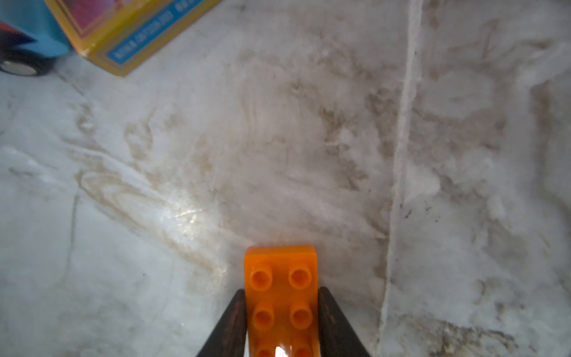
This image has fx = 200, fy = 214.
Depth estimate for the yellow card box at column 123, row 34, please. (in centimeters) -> About 7.6 cm.
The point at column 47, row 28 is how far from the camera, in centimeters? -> About 7.8 cm.
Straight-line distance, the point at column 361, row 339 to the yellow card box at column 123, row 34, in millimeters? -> About 160 mm.
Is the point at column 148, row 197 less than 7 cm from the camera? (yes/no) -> No.
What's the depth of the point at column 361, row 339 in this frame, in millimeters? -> About 98 mm.
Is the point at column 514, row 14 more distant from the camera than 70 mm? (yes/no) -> Yes.
